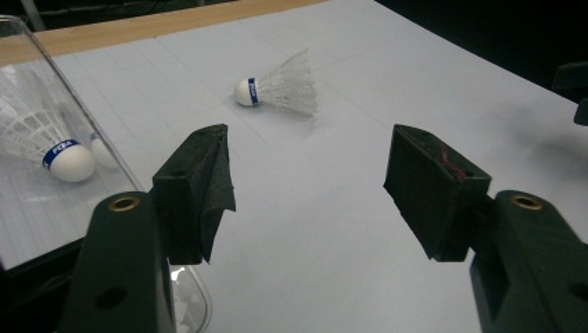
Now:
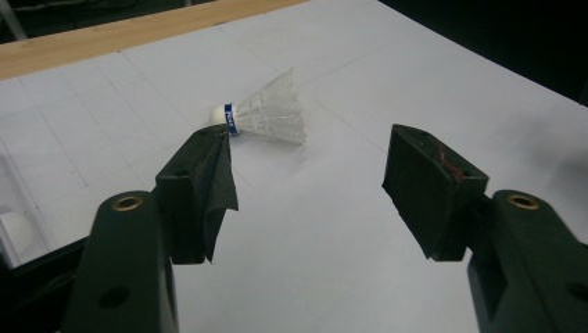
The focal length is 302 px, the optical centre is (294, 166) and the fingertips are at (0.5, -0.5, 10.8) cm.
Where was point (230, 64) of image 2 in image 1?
[251, 51]
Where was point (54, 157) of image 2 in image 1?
[106, 114]
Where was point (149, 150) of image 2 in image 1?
[183, 114]
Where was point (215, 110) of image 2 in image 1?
[240, 83]
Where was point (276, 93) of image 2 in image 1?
[293, 67]
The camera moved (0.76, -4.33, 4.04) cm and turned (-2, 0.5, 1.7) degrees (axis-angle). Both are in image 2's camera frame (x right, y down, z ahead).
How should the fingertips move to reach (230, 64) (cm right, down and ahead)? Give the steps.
Same point in image 1: (251, 51)
Lens distortion: small
Without the rotation = (251, 51) rotated by (2, -0.5, -1.7) degrees = (244, 40)
Shift in y = 40 - 64 = -24 px
Pixels from centre = 40 - 166 = -126 px
Depth = (focal length · move down - pixels from centre · move ahead) / shift = (302 · (-4.33) - (-126) · 4.04) / (-24) = (-1307.66 - (-509.04)) / (-24) = -798.62 / (-24) = 33.3 cm
Right of the camera = (x - centre x) · depth / focal length = (230 - 294) · 33.3 / 302 = -7.1 cm
Down from the camera = (y - centre y) · depth / focal length = (64 - 166) · 33.3 / 302 = -11.2 cm
From the fingertips = (right, down, depth) - fingertips = (-7.1, -11.2, 33.3) - (0.5, -0.5, 10.8) = (-7.6, -10.7, 22.5) cm
Between the fingers? no
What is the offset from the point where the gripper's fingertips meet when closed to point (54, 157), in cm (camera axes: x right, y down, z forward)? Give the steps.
Same point in image 1: (106, 114)
Lens distortion: small
Without the rotation = (106, 114) rotated by (2, -0.5, -1.7) degrees = (99, 108)
Shift in y = 108 - 157 = -49 px
Pixels from centre = 108 - 166 = -58 px
Depth = (focal length · move down - pixels from centre · move ahead) / shift = (302 · (-4.33) - (-58) · 4.04) / (-49) = (-1307.66 - (-234.32)) / (-49) = -1073.34 / (-49) = 21.9 cm
Right of the camera ≈ -17.6 cm
Down from the camera ≈ -0.7 cm
From the fingertips = (right, down, depth) - fingertips = (-17.6, -0.7, 21.9) - (0.5, -0.5, 10.8) = (-18.1, -0.2, 11.1) cm
Between the fingers? no
